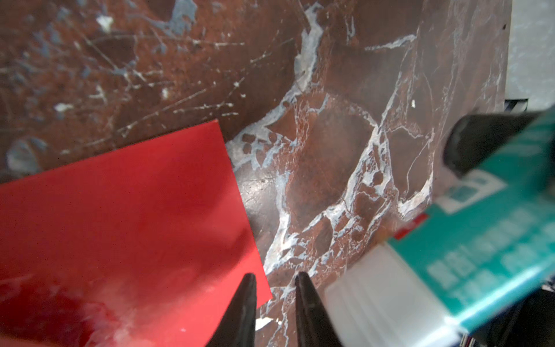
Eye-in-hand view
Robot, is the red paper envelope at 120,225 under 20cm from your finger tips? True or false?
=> true
